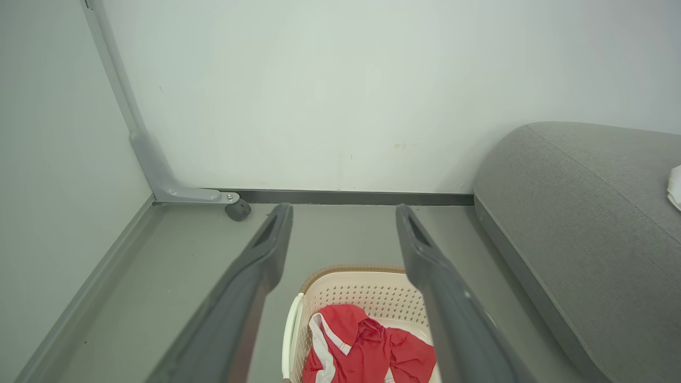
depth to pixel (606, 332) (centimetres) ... 37.0
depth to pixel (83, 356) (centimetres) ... 40.5
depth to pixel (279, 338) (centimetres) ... 47.5
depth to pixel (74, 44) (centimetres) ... 38.4
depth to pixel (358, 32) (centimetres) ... 49.8
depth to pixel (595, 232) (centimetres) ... 40.1
